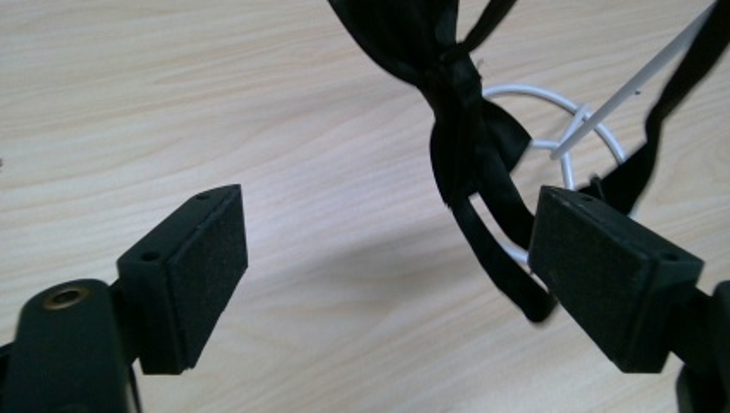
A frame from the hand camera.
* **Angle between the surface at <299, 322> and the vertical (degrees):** 90°
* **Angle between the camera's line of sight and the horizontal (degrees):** 67°
